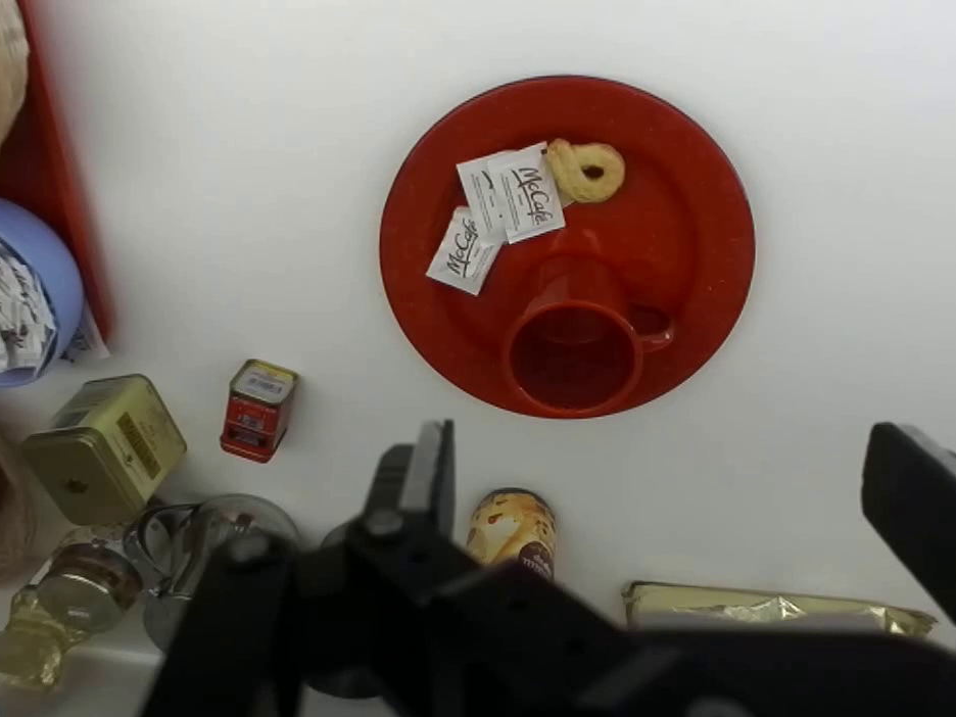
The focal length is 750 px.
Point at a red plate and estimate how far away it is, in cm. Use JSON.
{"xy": [698, 225], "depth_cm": 48.2}
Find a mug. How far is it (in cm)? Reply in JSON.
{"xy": [575, 351], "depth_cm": 51.7}
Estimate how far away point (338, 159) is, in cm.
49.4
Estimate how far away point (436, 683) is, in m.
0.101
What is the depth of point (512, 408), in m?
0.566
